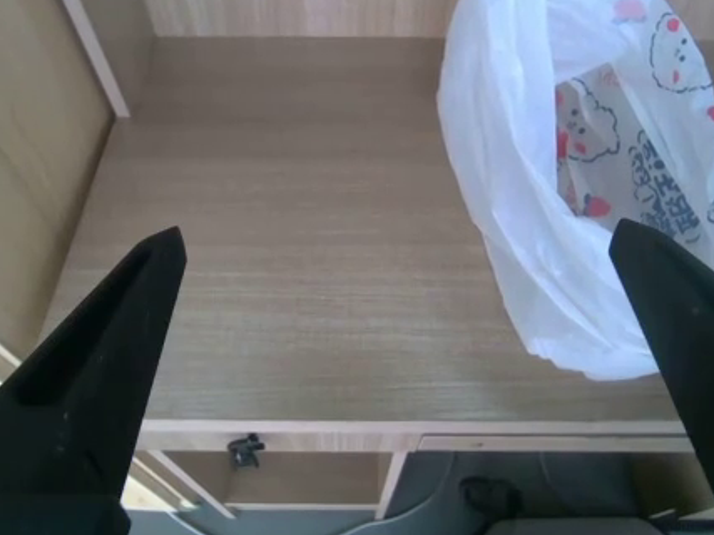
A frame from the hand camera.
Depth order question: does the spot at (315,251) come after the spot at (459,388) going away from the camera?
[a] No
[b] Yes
b
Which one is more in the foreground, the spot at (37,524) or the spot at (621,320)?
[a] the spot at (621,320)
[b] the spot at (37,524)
b
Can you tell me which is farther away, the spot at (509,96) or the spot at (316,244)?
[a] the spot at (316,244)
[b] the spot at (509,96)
a
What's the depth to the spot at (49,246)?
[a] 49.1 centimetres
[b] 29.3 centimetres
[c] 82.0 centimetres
a
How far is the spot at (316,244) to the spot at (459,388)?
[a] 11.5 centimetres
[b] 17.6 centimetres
b
